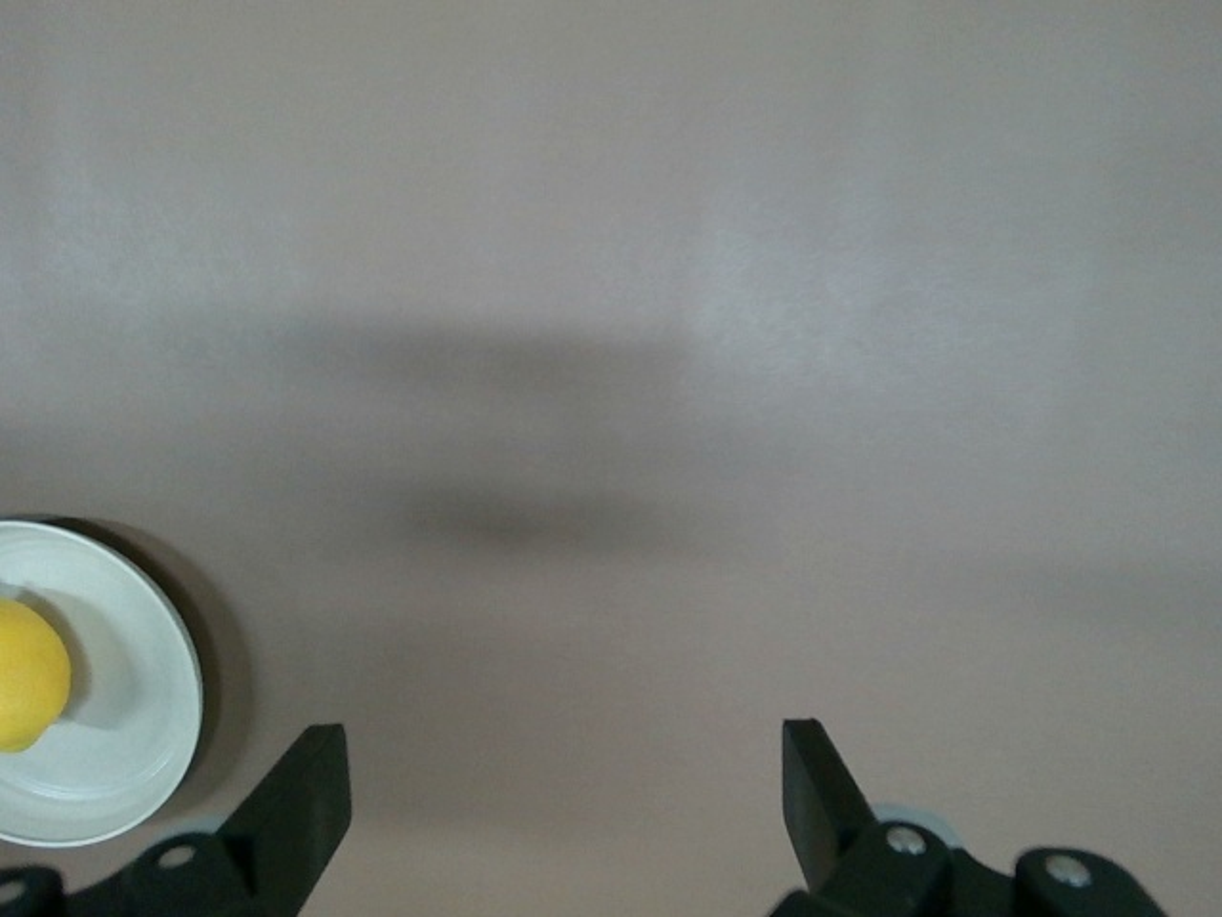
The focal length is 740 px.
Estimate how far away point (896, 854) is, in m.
0.101
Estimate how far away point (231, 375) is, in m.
0.401
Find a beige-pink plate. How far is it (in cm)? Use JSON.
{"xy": [134, 726], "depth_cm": 43.3}
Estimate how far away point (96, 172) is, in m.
0.386
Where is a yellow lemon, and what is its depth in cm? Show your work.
Position in the image: (25, 679)
Opposite edges: (36, 612), (36, 740)
Apparent size = 740 - 612 = 128 px
True size ≈ 6.9 cm
Distance = focal length × true size / apparent size = 740 × 6.9 / 128 = 39.9 cm
